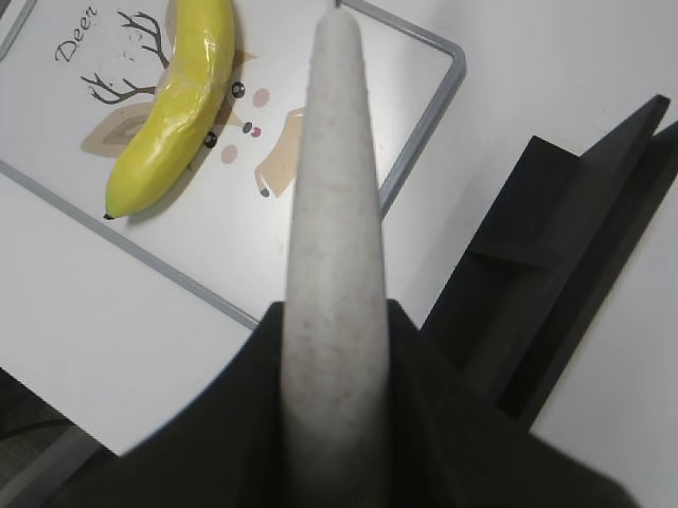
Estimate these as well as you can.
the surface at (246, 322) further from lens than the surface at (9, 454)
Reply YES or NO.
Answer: NO
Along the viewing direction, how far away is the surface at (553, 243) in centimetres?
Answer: 23.5 centimeters
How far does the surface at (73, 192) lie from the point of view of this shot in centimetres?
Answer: 36.9 centimeters
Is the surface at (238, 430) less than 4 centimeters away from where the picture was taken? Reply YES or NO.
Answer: NO
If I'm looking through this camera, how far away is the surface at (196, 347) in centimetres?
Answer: 34.8 centimeters
